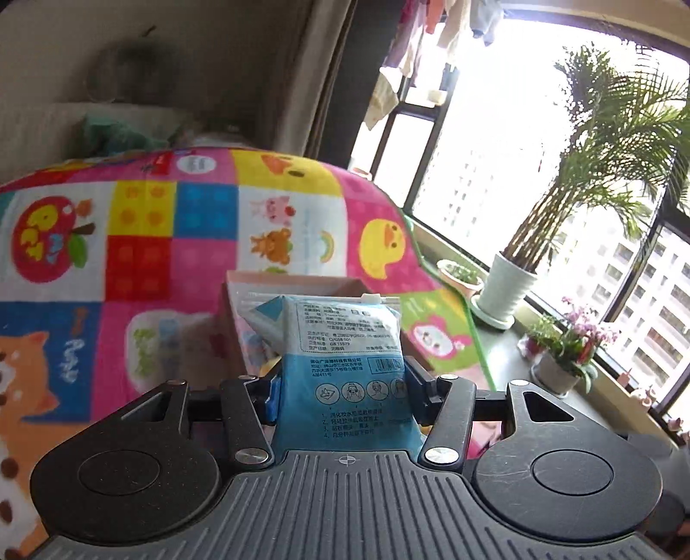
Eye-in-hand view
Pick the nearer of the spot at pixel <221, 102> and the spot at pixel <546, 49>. spot at pixel <221, 102>
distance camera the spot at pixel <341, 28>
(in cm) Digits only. 67.3
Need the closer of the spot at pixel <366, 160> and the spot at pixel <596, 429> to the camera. spot at pixel <596, 429>
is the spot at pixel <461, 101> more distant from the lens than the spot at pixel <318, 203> yes
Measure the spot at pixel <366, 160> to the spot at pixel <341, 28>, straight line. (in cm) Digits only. 279.5
